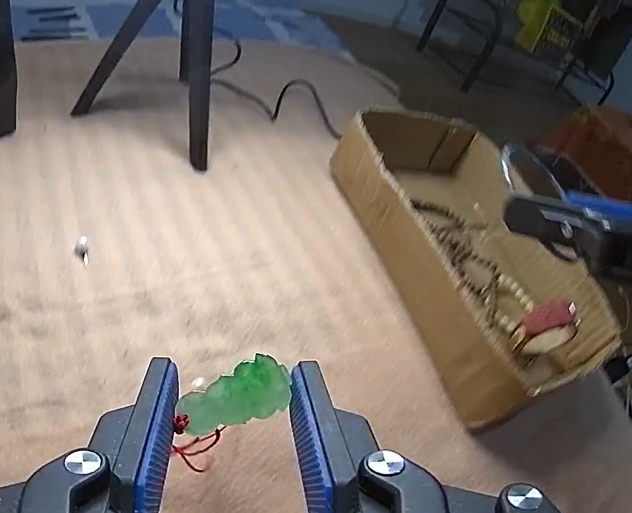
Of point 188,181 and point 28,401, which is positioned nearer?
point 28,401

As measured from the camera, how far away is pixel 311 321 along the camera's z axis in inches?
11.88

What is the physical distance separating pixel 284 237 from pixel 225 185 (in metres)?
0.065

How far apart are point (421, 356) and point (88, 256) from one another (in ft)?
0.759

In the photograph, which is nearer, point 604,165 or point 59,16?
point 59,16

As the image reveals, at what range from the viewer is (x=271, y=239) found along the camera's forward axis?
33.8 cm

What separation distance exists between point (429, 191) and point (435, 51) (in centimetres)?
173.8

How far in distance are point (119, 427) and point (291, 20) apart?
73.6 cm

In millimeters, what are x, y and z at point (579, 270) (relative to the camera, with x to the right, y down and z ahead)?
(239, 13, 376)

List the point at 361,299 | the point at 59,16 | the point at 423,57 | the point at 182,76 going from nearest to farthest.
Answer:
the point at 361,299 < the point at 182,76 < the point at 59,16 < the point at 423,57

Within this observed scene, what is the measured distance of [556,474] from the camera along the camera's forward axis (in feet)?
0.982

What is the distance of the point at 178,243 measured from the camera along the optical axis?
30.2 centimetres

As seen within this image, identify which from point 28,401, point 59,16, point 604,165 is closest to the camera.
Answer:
point 28,401

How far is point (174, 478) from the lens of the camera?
20.4 centimetres

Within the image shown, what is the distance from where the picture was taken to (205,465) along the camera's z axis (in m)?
0.215

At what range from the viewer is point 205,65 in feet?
1.083

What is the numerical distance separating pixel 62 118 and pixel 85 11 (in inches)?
10.97

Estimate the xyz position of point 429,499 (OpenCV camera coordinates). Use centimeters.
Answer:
(2.1, 4.1, 7.1)

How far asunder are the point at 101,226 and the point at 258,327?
0.123m

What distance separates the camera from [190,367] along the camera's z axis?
248 mm

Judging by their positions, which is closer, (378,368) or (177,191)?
(378,368)

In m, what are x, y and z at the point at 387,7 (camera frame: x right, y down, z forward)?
(0.373, -1.136, 1.948)

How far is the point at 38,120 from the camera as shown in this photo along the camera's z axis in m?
0.326
